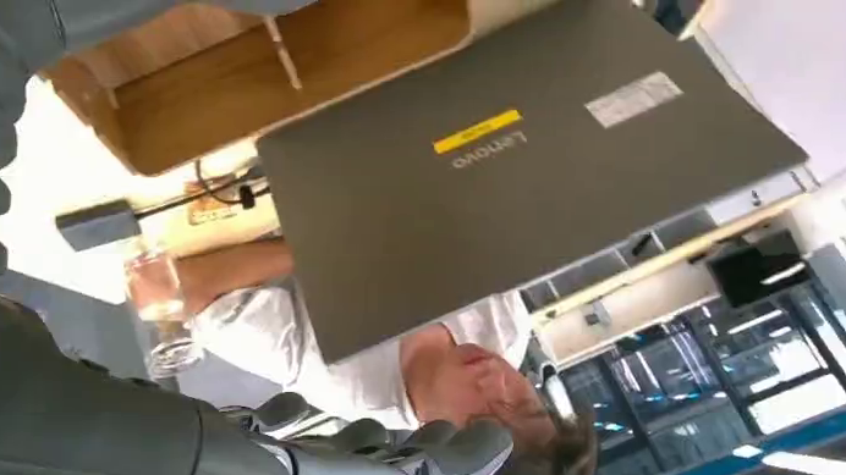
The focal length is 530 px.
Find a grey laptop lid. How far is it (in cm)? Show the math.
Location: (532, 171)
Endpoints: (295, 249), (714, 68)
Size in the image = sqrt((714 - 295)**2 + (249 - 68)**2) = 456 px
True size ~ 35.4 cm
Depth = focal length * true size / size in the image = 530 * 35.4 / 456 = 41.1 cm
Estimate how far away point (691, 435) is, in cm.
456.0
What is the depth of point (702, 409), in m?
4.550
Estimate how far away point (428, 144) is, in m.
0.440
